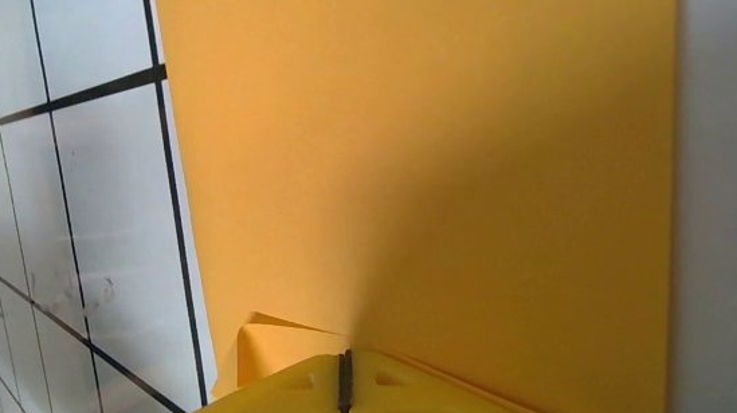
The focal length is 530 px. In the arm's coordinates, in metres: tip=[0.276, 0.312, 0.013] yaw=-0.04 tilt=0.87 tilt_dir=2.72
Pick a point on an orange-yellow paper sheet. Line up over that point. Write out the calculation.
Orange-yellow paper sheet: pixel (420, 48)
Where the gripper would land: (361, 376)
Gap right in the image ≈ 0.015 m
Gap up in the image ≈ 0.056 m
Image right, in the arm's axes = (cos(yaw), sin(yaw)) = (cos(-0.04), sin(-0.04)) = (0.999, -0.040)
Image up, in the arm's axes = (-sin(yaw), cos(yaw)) = (0.040, 0.999)
Move = gap right × image right + gap up × image up = 0.015 × (0.999, -0.040) + 0.056 × (0.040, 0.999) = (0.017, 0.055) m
Target = tip + move = (0.276, 0.312) + (0.017, 0.055) = (0.293, 0.367) m
Distance to move = √(0.017² + 0.055²) = 0.058 m
Already lined up (within 0.02 m)? 0.058 ≥ 0.02, so no
